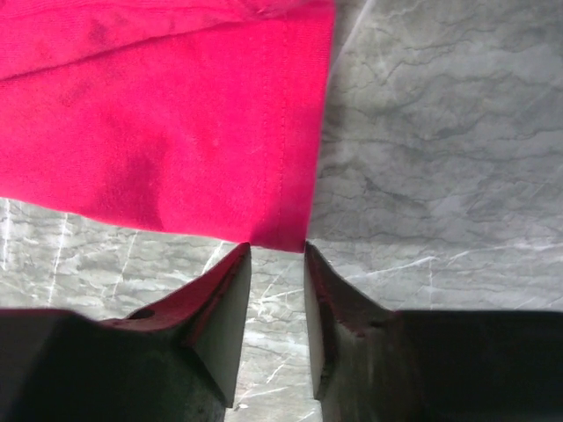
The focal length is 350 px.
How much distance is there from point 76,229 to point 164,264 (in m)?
0.048

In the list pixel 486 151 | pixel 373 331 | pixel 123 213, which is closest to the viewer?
pixel 373 331

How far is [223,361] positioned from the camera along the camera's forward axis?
0.296 ft

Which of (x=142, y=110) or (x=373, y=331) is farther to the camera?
(x=142, y=110)

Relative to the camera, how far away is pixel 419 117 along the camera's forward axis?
0.120 meters

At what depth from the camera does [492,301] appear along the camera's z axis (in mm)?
169

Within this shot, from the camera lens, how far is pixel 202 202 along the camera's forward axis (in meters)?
0.151

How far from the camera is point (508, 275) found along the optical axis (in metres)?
0.158

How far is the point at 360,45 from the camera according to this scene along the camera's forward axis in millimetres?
109

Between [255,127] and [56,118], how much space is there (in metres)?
0.079

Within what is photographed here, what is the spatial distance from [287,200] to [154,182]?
5.7cm

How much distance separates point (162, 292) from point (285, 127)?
129 mm

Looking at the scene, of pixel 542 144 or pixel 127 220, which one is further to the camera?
pixel 127 220

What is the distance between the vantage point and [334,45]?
0.110m

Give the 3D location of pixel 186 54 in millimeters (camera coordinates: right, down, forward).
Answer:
(-34, -51, 114)

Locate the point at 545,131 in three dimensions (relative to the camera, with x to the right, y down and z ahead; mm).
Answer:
(88, -27, 117)

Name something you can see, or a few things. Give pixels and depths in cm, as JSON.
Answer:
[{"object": "shirt", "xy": [176, 114], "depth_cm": 12.8}]

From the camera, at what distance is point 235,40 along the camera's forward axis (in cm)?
11.0
